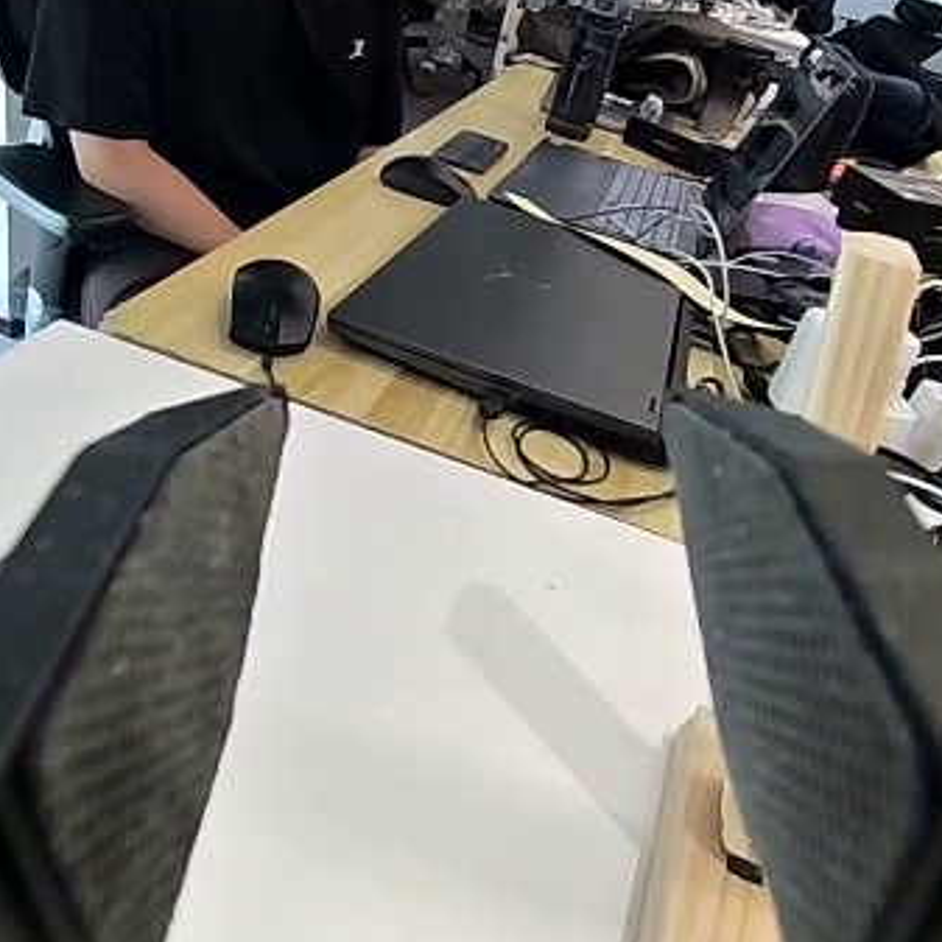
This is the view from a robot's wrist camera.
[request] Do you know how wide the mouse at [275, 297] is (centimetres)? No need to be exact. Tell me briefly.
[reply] About 6 cm across.
